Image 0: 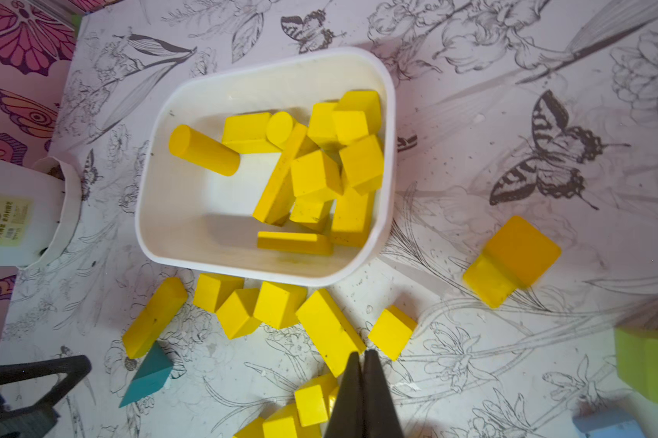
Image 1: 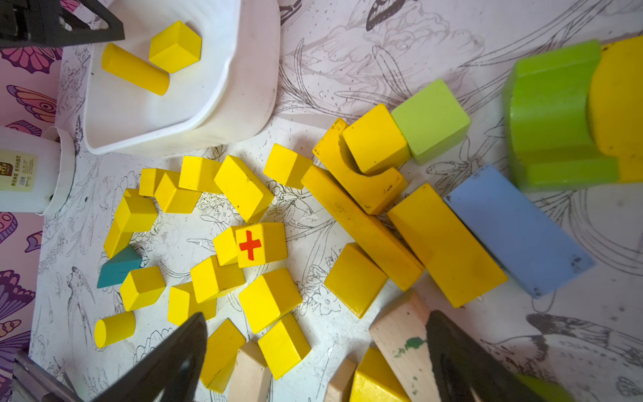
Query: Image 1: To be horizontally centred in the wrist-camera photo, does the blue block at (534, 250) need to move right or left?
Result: left
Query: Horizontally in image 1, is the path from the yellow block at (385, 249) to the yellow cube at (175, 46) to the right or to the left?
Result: left
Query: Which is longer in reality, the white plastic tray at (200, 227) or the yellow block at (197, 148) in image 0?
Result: the white plastic tray
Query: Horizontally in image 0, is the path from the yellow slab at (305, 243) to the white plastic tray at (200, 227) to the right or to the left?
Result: left
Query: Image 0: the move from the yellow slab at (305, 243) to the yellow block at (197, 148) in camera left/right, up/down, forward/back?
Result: left by 11.0 cm, up by 8.2 cm, forward by 3.3 cm
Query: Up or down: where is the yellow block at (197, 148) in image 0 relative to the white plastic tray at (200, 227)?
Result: up
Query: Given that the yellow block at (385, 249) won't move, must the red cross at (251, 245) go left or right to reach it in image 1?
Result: right
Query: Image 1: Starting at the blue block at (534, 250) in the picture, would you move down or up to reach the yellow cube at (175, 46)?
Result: up
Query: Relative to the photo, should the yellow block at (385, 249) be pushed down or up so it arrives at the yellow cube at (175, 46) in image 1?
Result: up
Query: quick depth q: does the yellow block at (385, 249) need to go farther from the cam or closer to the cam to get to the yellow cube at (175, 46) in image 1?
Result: farther
